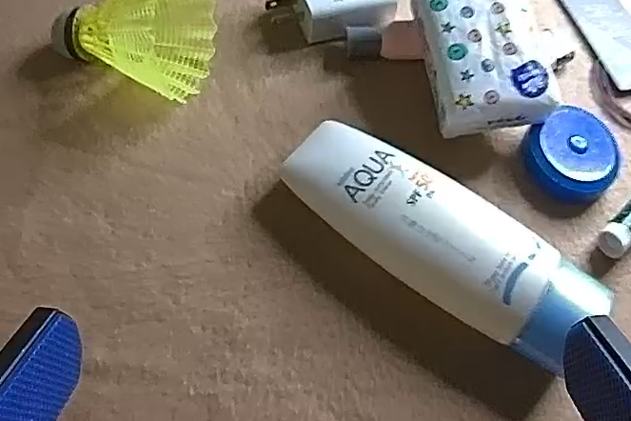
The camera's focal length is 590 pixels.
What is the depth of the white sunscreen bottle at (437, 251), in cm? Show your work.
Actual size ≈ 4.5 cm
Endpoints: (412, 289), (476, 194)
Size in pixels = √((476 - 412)² + (289 - 194)²) = 115 px
Distance = focal length · actual size / size in pixels = 590 · 4.5 / 115 = 23.1 cm
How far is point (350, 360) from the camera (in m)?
0.212
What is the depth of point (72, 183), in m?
0.242
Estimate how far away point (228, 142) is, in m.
0.260
